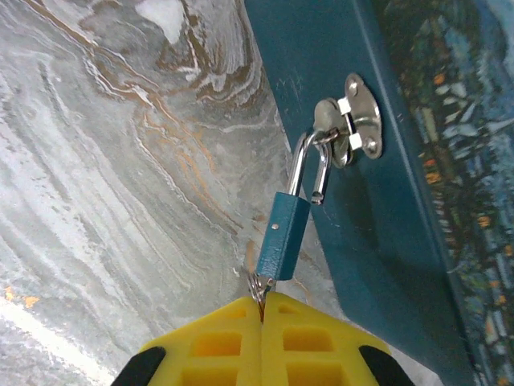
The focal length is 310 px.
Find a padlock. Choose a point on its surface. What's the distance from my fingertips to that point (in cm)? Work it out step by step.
Where the fingertips would meet: pixel (261, 312), depth ~ 9.3 cm
Padlock: pixel (290, 211), depth ~ 8.7 cm
Ahead = object depth - fingertip depth = 8.7 - 9.3 = -0.6 cm
Right of the fingertips ~ 0.8 cm
Down from the fingertips ~ -3.1 cm
Distance = sqrt(ahead**2 + right**2 + down**2) = sqrt((-0.6)**2 + 0.8**2 + (-3.1)**2) = 3.3 cm
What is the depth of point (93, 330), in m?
0.121
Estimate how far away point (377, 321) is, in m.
0.109
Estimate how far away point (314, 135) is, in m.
0.088
